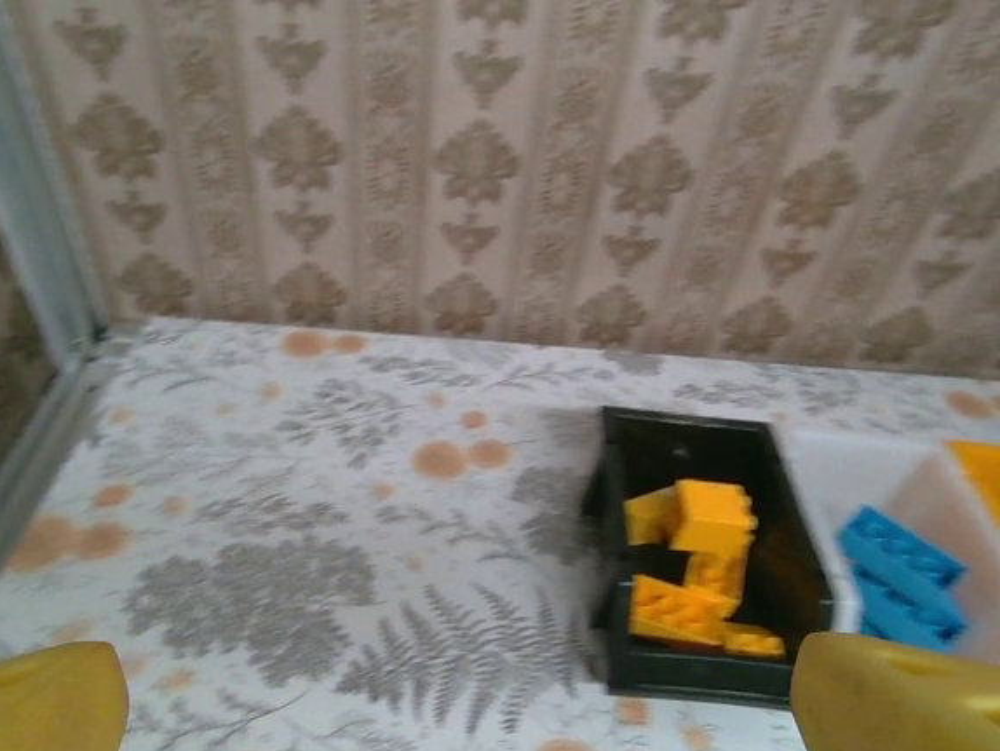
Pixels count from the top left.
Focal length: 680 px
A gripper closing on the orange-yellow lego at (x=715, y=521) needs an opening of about 5 cm.
